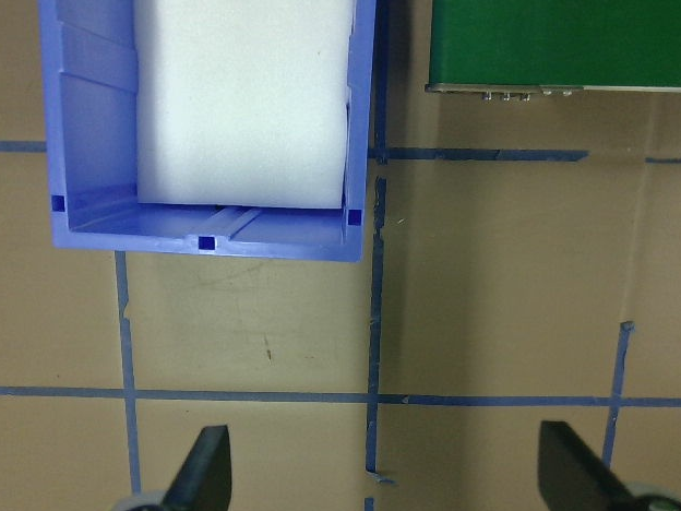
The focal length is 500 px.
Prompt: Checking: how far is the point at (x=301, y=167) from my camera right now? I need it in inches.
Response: 16.8 inches

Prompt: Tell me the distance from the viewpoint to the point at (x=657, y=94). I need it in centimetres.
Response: 43.4 centimetres

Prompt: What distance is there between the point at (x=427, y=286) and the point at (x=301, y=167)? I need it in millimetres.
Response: 163 millimetres

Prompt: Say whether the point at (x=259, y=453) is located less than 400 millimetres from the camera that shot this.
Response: No

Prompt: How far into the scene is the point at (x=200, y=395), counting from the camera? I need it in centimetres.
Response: 50.9 centimetres

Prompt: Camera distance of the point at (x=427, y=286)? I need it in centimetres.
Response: 47.7 centimetres

